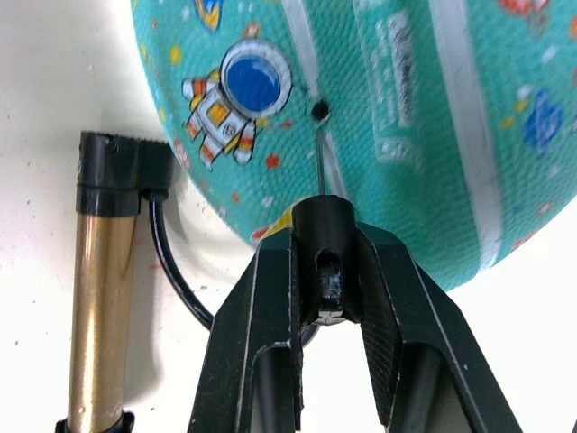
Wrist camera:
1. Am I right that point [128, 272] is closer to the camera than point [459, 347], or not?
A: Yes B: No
B
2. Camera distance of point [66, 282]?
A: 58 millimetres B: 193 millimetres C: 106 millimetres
B
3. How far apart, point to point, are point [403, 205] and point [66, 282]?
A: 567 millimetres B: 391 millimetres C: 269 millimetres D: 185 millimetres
D
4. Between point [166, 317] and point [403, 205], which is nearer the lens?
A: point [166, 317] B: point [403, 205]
B
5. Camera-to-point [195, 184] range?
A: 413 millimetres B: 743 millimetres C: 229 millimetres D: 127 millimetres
D
